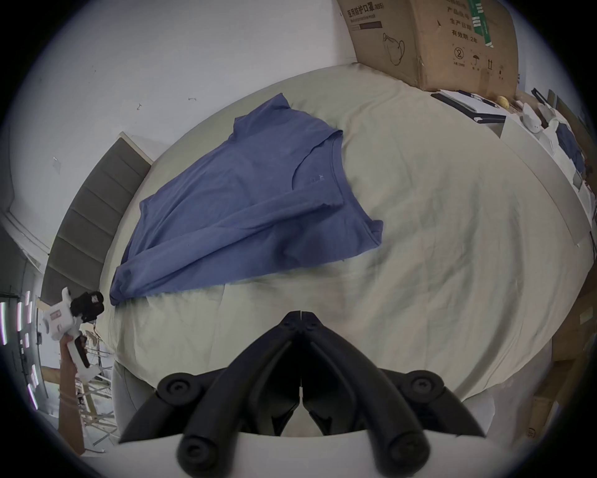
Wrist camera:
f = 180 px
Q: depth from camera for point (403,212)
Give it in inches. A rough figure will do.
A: 7 in
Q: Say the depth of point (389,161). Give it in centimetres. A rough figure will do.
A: 21 cm
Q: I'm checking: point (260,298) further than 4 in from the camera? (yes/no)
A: Yes
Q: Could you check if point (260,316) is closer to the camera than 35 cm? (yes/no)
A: Yes
